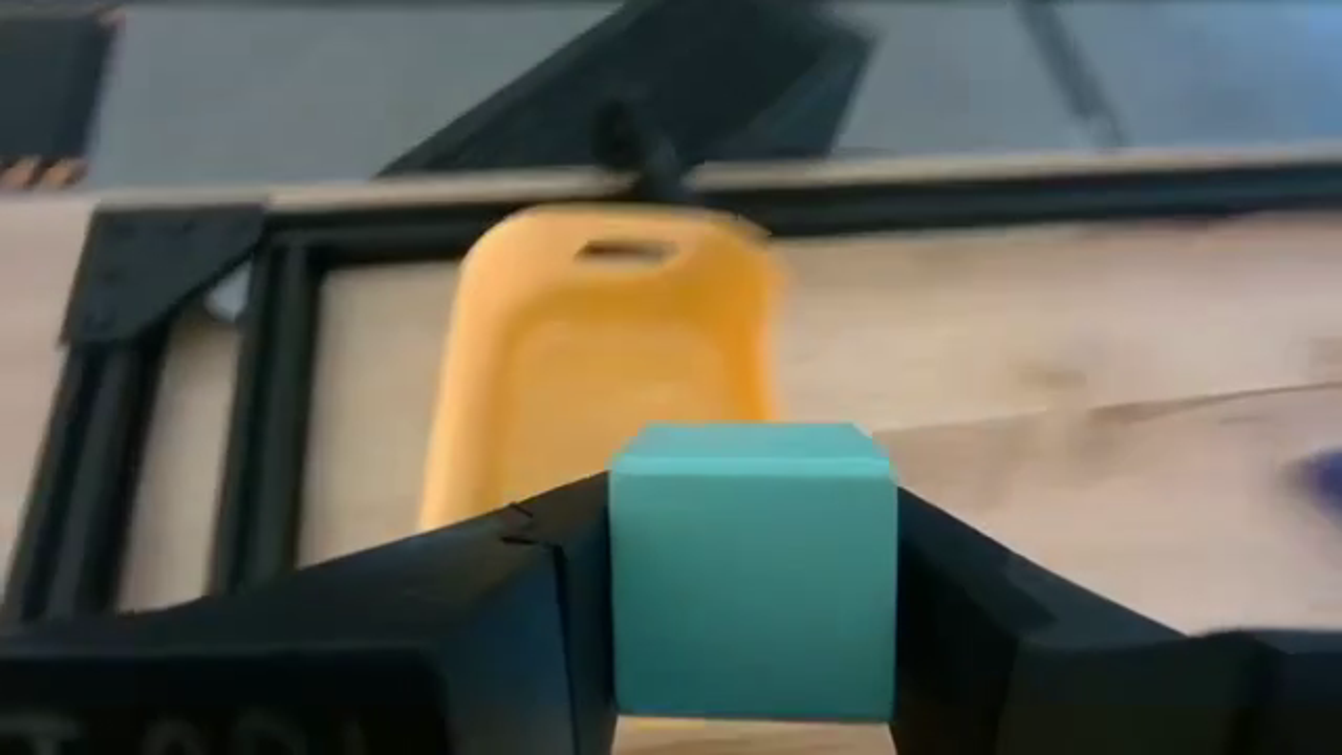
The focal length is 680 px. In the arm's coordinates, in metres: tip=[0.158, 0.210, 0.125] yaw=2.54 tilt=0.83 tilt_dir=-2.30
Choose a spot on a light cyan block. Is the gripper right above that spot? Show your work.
Light cyan block: at (749, 523)
Going straight down, the gripper lands at: (740, 503)
Gap right in the picture: about -0.005 m
Gap up in the picture: about -0.012 m
Picture right, in the arm's axes = (cos(yaw), sin(yaw)) = (cos(2.54), sin(2.54)) = (-0.824, 0.566)
Picture up, in the arm's axes = (-sin(yaw), cos(yaw)) = (-0.566, -0.824)
Move = gap right * picture right + gap up * picture up = -0.005 * (-0.824, 0.566) + (-0.012) * (-0.566, -0.824) = (0.011, 0.007) m
Goal = tip + move = (0.158, 0.210) + (0.011, 0.007) = (0.169, 0.217) m
Distance to move = sqrt(0.011^2 + 0.007^2) = 0.013 m
Lined up (within 0.02 m)? 0.013 < 0.02, so yes
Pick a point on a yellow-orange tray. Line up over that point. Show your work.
Yellow-orange tray: at (598, 344)
Going straight down, the gripper lands at: (740, 503)
Gap right in the picture: about -0.024 m
Gap up in the picture: about 0.104 m
Picture right, in the arm's axes = (cos(yaw), sin(yaw)) = (cos(2.54), sin(2.54)) = (-0.824, 0.566)
Picture up, in the arm's axes = (-sin(yaw), cos(yaw)) = (-0.566, -0.824)
Move = gap right * picture right + gap up * picture up = -0.024 * (-0.824, 0.566) + 0.104 * (-0.566, -0.824) = (-0.039, -0.099) m
Goal = tip + move = (0.158, 0.210) + (-0.039, -0.099) = (0.119, 0.111) m
Distance to move = sqrt((-0.039)^2 + (-0.099)^2) = 0.106 m
Lined up before the move (within 0.02 m)? 0.106 >= 0.02, so no
